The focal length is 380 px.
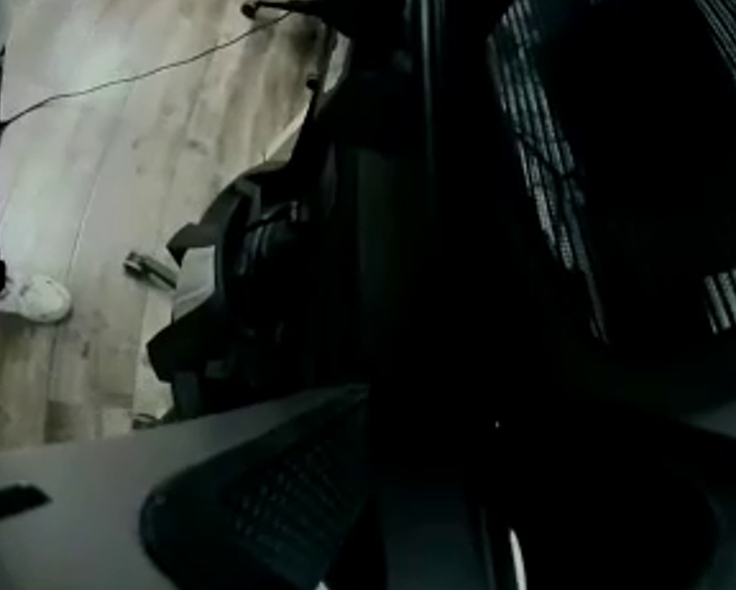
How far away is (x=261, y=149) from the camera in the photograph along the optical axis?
118.9 cm

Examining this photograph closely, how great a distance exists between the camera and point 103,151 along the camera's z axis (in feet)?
2.891

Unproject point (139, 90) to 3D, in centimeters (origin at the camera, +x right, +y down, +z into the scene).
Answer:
(-68.2, -55.0, 94.5)

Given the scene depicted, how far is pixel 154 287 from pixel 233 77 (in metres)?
0.732

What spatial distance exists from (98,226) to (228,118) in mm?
518

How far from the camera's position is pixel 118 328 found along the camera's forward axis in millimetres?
882

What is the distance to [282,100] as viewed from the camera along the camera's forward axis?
4.115ft

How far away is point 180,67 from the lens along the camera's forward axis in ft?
3.357

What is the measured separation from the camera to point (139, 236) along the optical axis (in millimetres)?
934

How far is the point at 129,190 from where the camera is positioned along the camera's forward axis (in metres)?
0.922

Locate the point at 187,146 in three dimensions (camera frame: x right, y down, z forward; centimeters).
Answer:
(-53.6, -40.7, 103.0)

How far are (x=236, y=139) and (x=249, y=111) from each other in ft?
0.403

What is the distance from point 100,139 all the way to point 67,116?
0.109m

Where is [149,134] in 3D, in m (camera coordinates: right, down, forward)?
(-0.627, -0.419, 0.961)

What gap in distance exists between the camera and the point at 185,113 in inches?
40.59

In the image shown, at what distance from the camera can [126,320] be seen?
0.895m

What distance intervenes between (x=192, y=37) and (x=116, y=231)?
2.286ft
